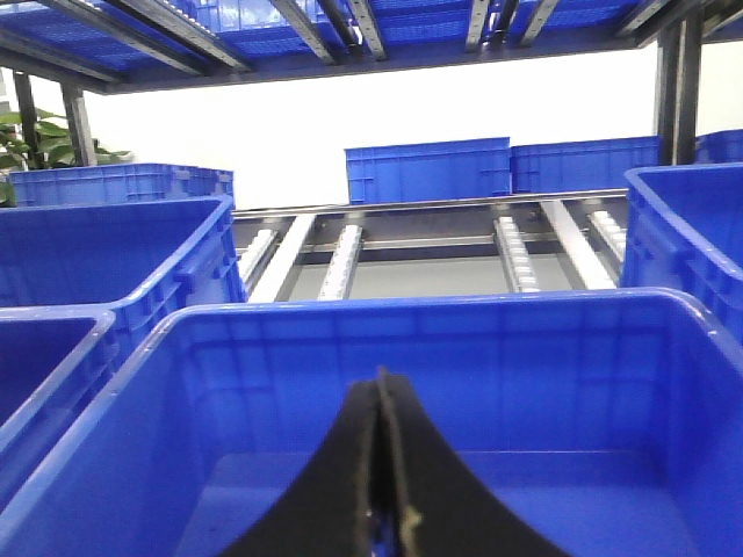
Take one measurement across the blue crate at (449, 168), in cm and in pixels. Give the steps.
Real size ≈ 42.0 cm
Edge pixels: (348, 177), (508, 166)
Size in the image = √((508 − 348)² + (177 − 166)²) = 160 px
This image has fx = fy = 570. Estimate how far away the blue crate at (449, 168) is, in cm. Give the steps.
Depth = focal length × real size ÷ size in the image = 570 × 42.0 ÷ 160 = 149.6 cm
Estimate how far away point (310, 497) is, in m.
0.07
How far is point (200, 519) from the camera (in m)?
0.49
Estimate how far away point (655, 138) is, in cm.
176.1
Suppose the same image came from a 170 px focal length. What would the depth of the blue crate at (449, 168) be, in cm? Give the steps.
Depth = focal length × real size ÷ size in the image = 170 × 42.0 ÷ 160 = 44.6 cm
